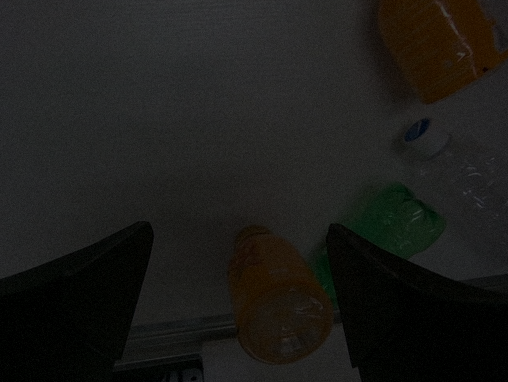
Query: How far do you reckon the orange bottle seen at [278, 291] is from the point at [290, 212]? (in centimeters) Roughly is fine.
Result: 12
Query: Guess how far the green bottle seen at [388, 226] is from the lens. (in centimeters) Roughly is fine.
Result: 26
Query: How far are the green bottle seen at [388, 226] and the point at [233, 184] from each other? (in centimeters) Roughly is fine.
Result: 13
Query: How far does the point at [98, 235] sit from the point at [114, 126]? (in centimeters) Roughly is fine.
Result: 10
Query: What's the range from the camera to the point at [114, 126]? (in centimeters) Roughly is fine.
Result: 25
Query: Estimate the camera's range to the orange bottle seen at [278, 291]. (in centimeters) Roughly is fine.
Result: 19
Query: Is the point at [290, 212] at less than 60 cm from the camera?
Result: Yes.
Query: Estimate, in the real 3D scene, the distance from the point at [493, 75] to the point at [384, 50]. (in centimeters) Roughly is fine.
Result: 11
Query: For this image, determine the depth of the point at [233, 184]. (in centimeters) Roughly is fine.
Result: 28
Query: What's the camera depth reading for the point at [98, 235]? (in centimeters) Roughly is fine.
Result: 27
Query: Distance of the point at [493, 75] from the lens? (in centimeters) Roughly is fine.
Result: 30
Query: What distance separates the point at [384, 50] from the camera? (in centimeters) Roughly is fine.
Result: 27
